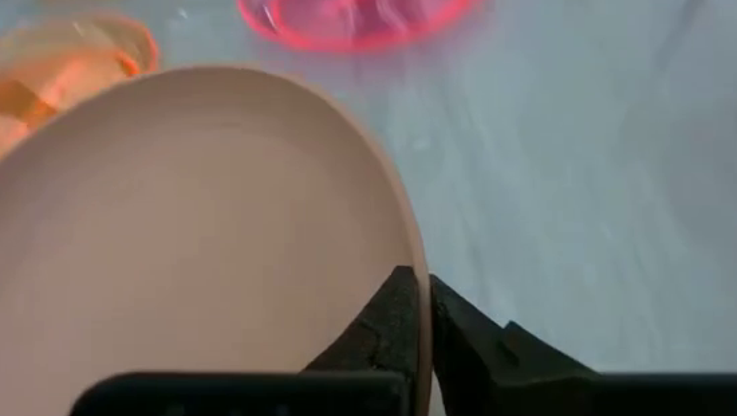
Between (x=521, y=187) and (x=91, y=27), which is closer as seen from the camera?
(x=521, y=187)

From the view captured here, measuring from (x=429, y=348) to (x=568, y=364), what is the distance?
0.034 meters

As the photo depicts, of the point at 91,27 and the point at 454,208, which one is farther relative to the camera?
the point at 91,27

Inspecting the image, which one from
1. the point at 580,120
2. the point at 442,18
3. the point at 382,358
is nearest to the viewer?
the point at 382,358

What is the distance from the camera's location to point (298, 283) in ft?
0.459

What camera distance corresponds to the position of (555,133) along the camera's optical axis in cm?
19.1

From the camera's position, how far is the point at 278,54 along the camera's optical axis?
262 mm

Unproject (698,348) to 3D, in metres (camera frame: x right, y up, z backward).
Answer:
(0.101, -0.043, -0.131)

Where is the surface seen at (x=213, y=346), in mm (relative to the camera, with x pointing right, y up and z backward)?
(-50, -44, -140)

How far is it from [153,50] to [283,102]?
174 millimetres

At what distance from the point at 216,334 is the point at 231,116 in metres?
0.079

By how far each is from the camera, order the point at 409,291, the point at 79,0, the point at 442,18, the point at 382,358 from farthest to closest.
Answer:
the point at 79,0 → the point at 442,18 → the point at 409,291 → the point at 382,358

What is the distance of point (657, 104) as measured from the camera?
0.191 meters

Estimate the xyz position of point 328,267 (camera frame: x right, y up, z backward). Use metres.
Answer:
(-0.012, -0.019, -0.137)

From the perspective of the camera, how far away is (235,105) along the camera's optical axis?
16.4 centimetres

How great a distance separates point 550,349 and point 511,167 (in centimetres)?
12.9

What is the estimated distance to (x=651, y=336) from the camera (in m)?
0.135

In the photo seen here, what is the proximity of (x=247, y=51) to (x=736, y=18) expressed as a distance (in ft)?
0.871

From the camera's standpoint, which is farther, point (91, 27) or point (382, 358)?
point (91, 27)

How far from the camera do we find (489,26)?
245 millimetres

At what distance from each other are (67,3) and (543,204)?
401mm

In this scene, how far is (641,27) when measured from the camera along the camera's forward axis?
22.4 centimetres

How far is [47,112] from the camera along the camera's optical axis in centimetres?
26.0
